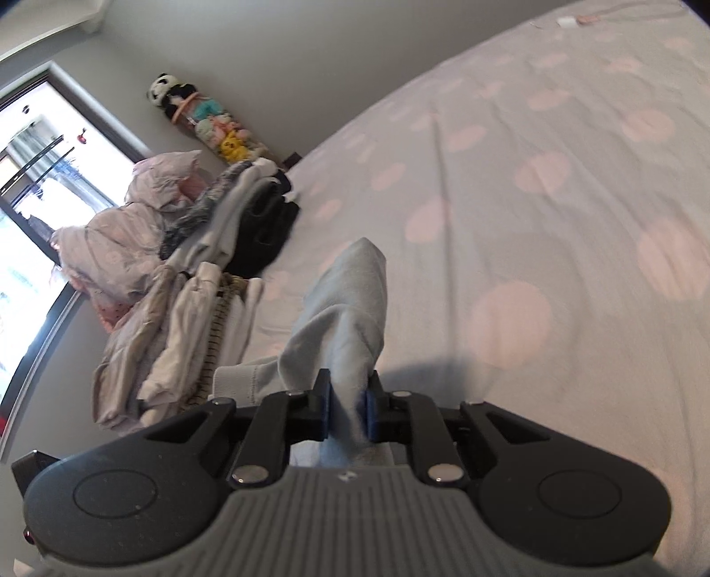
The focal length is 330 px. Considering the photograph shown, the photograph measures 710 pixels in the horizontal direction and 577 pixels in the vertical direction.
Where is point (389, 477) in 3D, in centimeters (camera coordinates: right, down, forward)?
(0.7, 3.3, 5.5)

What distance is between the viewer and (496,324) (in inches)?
9.19

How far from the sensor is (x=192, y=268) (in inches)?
24.24

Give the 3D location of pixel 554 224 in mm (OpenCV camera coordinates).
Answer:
(176, -64, 241)

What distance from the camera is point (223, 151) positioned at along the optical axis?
184.9cm

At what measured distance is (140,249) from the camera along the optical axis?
1.183 metres

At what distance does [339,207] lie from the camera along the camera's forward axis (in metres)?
0.584

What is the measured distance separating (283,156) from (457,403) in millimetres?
2179

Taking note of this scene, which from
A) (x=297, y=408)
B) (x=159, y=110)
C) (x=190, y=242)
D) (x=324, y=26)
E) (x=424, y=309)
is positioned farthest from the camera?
(x=159, y=110)

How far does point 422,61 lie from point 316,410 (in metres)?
1.873

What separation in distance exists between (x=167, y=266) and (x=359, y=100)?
1635 mm

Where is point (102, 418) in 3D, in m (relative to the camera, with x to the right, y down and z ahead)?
(-0.388, 0.186, 0.385)

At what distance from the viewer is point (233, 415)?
84mm

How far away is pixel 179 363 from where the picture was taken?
0.379 meters

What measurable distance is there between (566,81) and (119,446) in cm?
59.0

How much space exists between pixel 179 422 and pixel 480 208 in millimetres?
333

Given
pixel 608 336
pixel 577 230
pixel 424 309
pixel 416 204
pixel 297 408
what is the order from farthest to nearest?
pixel 416 204 → pixel 424 309 → pixel 577 230 → pixel 608 336 → pixel 297 408

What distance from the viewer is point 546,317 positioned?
0.204 m

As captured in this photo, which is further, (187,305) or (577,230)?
(187,305)

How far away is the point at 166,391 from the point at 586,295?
1.449 ft

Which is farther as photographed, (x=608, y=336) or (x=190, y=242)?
(x=190, y=242)

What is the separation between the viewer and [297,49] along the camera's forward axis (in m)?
1.465

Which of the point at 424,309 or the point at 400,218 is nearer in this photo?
the point at 424,309
